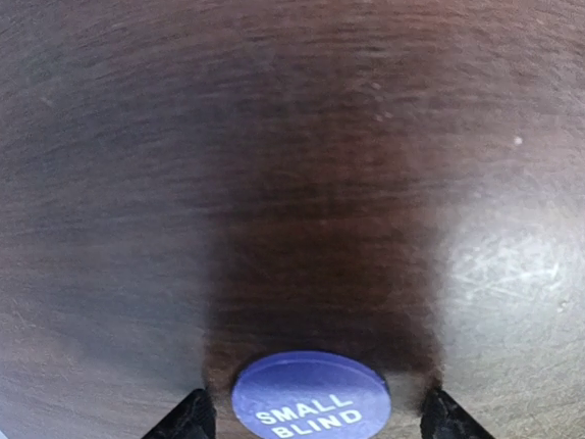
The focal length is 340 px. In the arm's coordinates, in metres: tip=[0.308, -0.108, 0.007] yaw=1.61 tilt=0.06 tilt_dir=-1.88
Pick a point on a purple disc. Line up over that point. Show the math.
Purple disc: pixel (311, 399)
Where the gripper would land: (318, 410)
Offset right in the image: about -0.003 m
Offset up in the image: about 0.007 m
Image right, in the arm's axes = (cos(yaw), sin(yaw)) = (cos(1.61), sin(1.61)) = (-0.039, 0.999)
Image up, in the arm's axes = (-sin(yaw), cos(yaw)) = (-0.999, -0.039)
Move = offset right * image right + offset up * image up = -0.003 * (-0.039, 0.999) + 0.007 * (-0.999, -0.039) = (-0.007, -0.003) m
Target = tip + move = (0.308, -0.108) + (-0.007, -0.003) = (0.301, -0.111) m
Length of the move = sqrt((-0.007)^2 + (-0.003)^2) = 0.008 m
Lined up already (within 0.02 m)? 0.008 < 0.02, so yes
